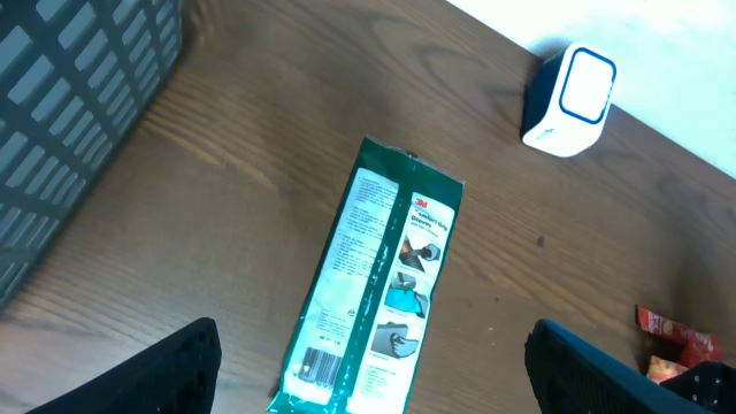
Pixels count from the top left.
Input: The packet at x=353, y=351 stays put; if you carried the grey slatted basket at x=90, y=50 there, would you move it right or left across the image?
a. right
b. left
Output: a
Input: is the grey slatted basket at x=90, y=50 closer to the camera than the packet or farther? pick one please
a. farther
b. closer
Output: b
Input: Down or up in the picture: which way must the grey slatted basket at x=90, y=50 go to end up at the packet?
a. down
b. up
Output: a
